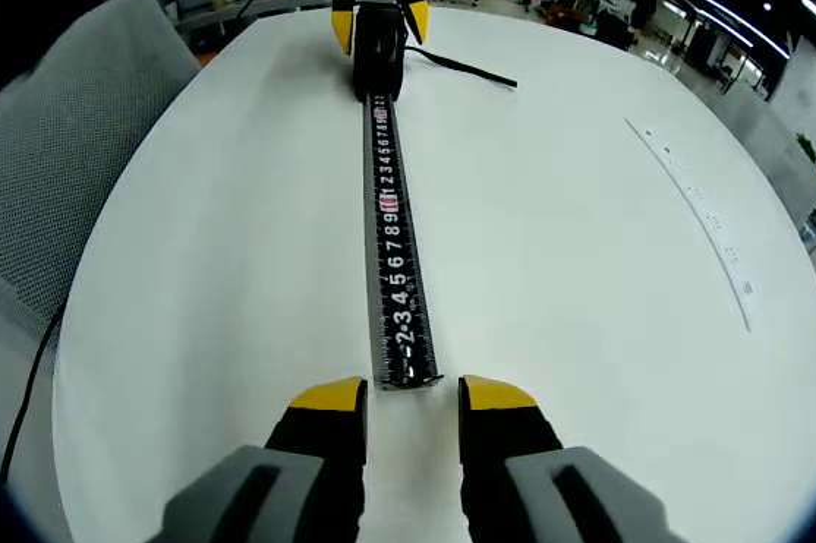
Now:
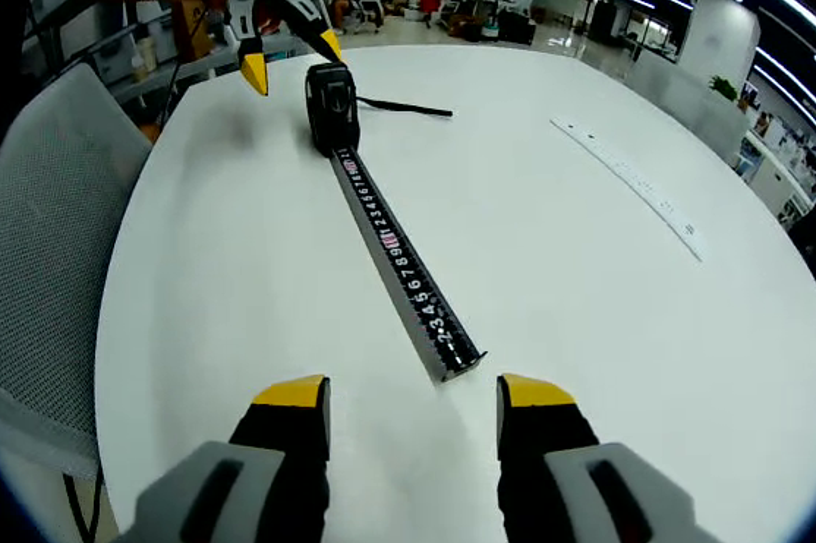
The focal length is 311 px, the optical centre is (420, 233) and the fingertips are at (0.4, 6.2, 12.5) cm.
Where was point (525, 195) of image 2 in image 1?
[576, 193]
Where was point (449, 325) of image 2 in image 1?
[415, 324]
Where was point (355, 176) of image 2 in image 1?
[381, 125]
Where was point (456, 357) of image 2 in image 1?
[409, 368]
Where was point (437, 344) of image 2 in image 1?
[391, 344]
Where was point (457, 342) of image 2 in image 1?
[417, 348]
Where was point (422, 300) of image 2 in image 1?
[397, 284]
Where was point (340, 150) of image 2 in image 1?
[377, 96]
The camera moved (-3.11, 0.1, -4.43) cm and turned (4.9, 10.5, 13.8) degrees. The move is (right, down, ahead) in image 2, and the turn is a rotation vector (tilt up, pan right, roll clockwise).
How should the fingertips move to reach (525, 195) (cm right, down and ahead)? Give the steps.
Match in image 1: (576, 193)
Lens distortion: too large to triangulate
Depth ≈ 28.8 cm
Right of the camera ≈ 10.2 cm
Down from the camera ≈ -3.7 cm
Offset = (right, down, depth) - fingertips = (10.2, -3.7, 28.8) - (0.4, 6.2, 12.5) = (9.8, -9.9, 16.3) cm
Would the fingertips close on that exact spot? no
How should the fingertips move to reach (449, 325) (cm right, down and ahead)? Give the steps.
Match in image 1: (415, 324)
Lens distortion: small
Without the rotation = (415, 324) rotated by (-4.9, -10.5, -13.8) degrees = (383, 360)
Shift in x = 383 - 449 = -66 px
Pixels from centre = 383 - 420 = -37 px
Depth = (focal length · move right - pixels from centre · move ahead) / shift = (311 · (-3.11) - (-37) · (-4.43)) / (-66) = (-967.21 - 163.91) / (-66) = -1131.12 / (-66) = 17.1 cm
Right of the camera = (x - centre x) · depth / focal length = (449 - 420) · 17.1 / 311 = 1.6 cm
Down from the camera = (y - centre y) · depth / focal length = (325 - 233) · 17.1 / 311 = 5.1 cm
Offset = (right, down, depth) - fingertips = (1.6, 5.1, 17.1) - (0.4, 6.2, 12.5) = (1.2, -1.1, 4.6) cm
Would the fingertips close on that exact spot? no
